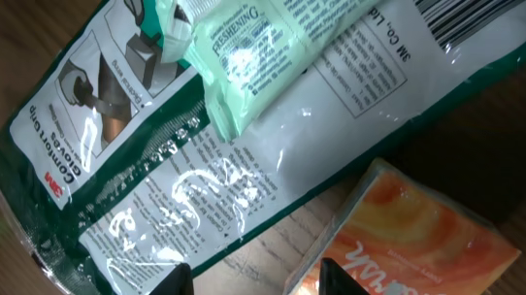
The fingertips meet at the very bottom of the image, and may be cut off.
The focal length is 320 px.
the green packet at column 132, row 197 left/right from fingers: Left: 6 cm.
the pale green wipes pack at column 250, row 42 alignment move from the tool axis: Right: 0 cm and up: 7 cm.
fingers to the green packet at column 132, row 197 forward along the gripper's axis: 7 cm.
